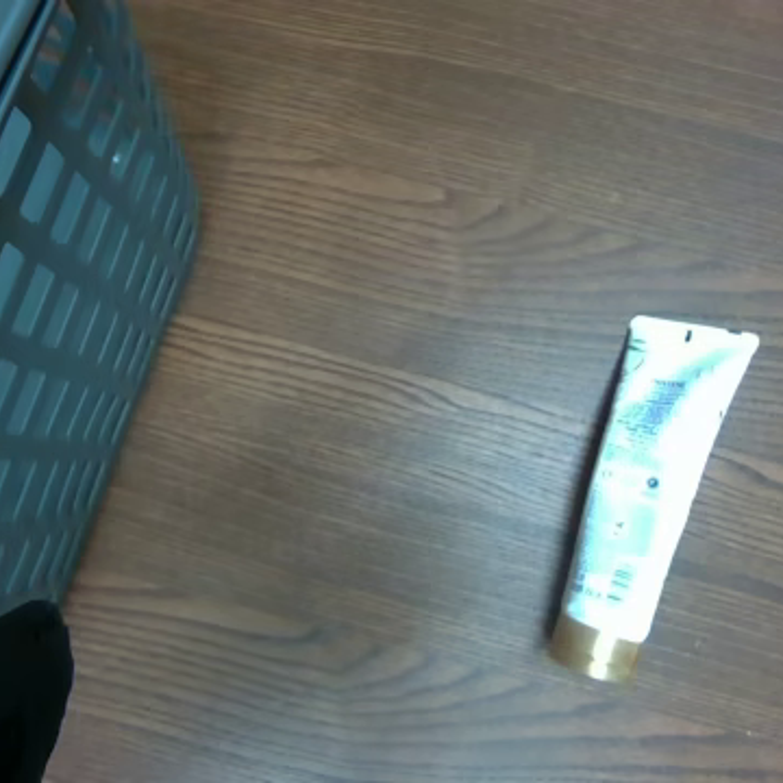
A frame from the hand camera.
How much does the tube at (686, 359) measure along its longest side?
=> Maybe 21.6cm.
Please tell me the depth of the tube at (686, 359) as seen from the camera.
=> 42.4cm from the camera.
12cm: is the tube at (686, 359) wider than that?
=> no
